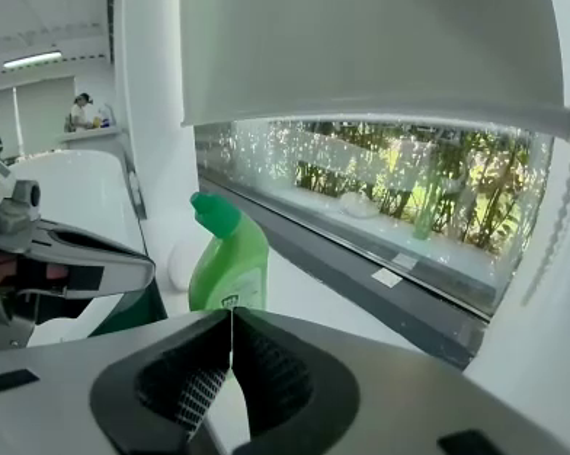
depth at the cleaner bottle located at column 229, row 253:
187 mm
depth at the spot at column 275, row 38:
240 mm
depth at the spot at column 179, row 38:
505 mm
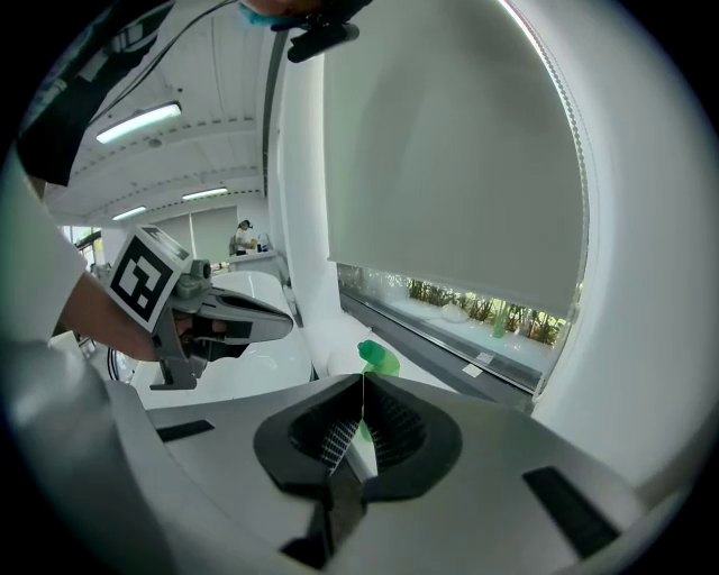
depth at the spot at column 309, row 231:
750 mm
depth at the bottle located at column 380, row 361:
241 mm
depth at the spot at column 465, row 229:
218 mm
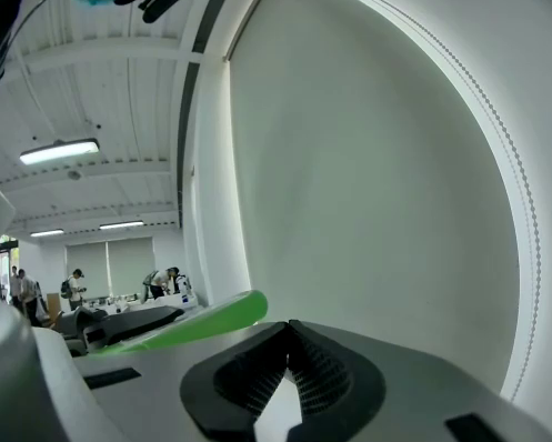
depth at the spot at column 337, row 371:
53 mm
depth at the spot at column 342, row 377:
48 mm
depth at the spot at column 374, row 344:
62 mm
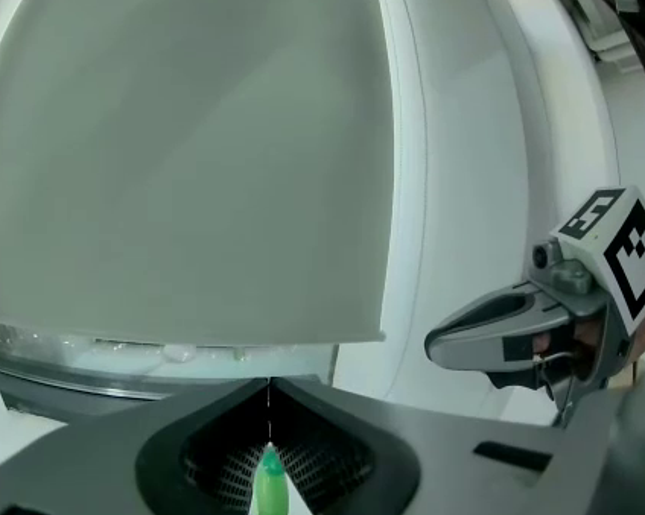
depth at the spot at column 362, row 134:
354 mm
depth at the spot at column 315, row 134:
325 mm
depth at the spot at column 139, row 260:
249 mm
